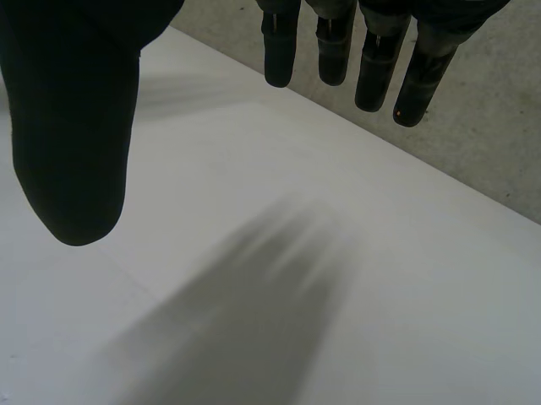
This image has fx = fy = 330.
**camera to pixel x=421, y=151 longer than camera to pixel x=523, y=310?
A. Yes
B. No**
A

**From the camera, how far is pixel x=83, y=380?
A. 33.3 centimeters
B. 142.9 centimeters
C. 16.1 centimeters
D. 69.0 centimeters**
C

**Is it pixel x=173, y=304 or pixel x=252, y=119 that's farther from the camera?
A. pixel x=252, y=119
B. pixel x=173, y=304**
A

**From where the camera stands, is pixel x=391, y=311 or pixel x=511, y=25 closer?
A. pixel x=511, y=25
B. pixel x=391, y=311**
B

